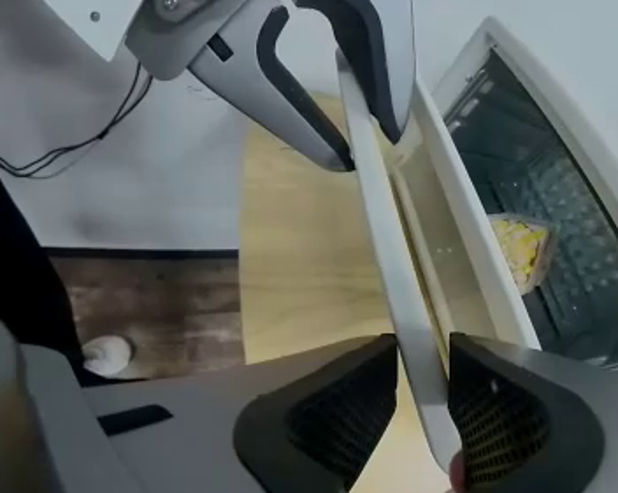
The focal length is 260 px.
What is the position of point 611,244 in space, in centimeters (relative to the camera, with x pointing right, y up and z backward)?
(42.4, -1.6, -21.8)

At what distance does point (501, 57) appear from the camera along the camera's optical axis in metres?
0.163

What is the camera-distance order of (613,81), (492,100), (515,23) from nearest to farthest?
(492,100) < (515,23) < (613,81)

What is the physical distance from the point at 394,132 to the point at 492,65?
19.1 centimetres

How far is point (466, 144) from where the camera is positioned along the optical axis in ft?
1.024

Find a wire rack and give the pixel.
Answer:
[576,202]

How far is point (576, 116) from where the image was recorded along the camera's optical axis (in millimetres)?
104

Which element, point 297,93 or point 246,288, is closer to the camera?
point 297,93

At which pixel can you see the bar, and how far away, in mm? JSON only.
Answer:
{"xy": [394, 237], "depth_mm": 120}

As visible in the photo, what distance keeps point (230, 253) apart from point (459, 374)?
0.952 m

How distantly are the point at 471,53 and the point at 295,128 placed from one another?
22.9 cm

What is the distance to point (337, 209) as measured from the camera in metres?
0.354

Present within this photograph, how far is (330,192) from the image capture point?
363 millimetres

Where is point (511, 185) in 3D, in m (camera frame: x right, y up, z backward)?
(0.370, 0.110, -0.384)

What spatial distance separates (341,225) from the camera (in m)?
0.345

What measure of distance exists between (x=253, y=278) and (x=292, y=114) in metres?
0.204

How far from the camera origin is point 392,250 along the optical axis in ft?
0.392

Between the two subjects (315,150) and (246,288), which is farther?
(246,288)

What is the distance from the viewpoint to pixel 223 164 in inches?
24.20
